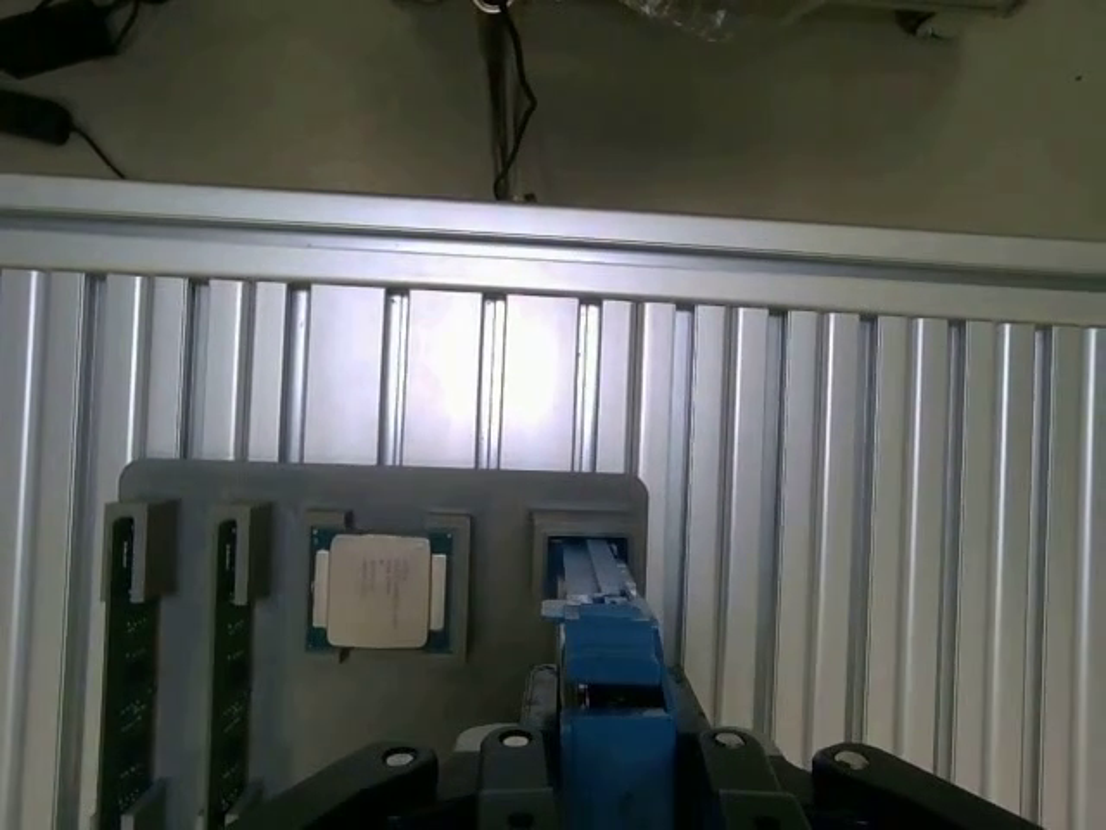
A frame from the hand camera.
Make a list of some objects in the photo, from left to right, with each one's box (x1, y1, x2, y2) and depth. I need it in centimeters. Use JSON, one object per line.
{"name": "green RAM module", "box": [97, 517, 159, 830], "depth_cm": 24.2}
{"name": "gray plastic tray", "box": [119, 460, 648, 830], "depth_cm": 26.1}
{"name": "green RAM module", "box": [206, 505, 271, 830], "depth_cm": 23.9}

